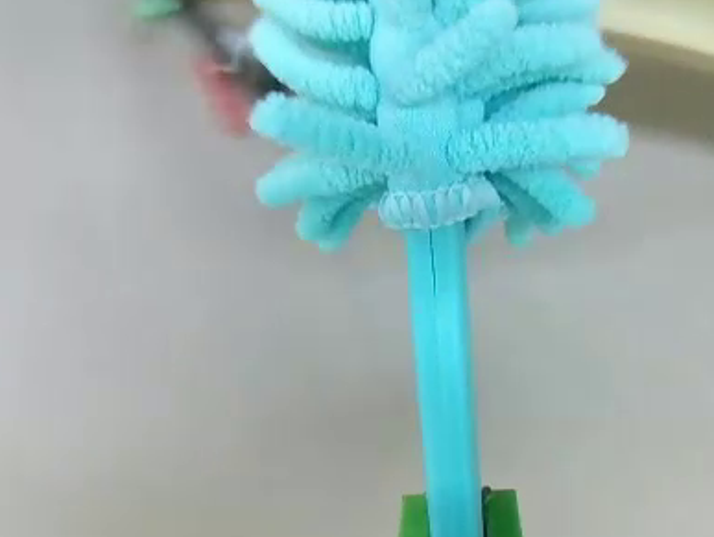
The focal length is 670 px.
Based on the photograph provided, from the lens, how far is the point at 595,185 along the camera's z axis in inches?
13.21

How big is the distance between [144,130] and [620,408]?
0.299m

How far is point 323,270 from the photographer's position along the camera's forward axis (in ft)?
1.134

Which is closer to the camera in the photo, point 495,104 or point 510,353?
point 495,104

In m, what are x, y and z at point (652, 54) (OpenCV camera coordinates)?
(0.090, -0.068, 0.188)

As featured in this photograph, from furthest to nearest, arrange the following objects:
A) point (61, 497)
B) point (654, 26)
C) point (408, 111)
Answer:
point (61, 497)
point (654, 26)
point (408, 111)

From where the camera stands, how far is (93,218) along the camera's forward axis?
1.163ft

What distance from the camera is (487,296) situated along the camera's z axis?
340 mm

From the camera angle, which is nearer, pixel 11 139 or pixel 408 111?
pixel 408 111

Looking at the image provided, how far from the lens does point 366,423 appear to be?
1.131 feet

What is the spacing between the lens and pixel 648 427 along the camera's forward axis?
0.334 metres

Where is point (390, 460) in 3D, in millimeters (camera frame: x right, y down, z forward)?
(17, 101, 344)

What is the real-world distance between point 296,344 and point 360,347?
0.034 meters

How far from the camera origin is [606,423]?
0.335 meters

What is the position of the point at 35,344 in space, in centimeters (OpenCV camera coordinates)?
(-18.7, 4.0, 35.8)

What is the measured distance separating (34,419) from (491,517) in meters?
0.324

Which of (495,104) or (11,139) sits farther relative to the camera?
(11,139)

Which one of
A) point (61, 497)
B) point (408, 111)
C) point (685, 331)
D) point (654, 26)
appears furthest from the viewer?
point (61, 497)

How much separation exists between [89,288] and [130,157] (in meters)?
0.075

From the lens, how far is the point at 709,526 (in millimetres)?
330

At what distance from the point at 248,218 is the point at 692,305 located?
243 millimetres

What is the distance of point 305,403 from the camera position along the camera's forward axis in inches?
13.67

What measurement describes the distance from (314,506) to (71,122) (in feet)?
0.835
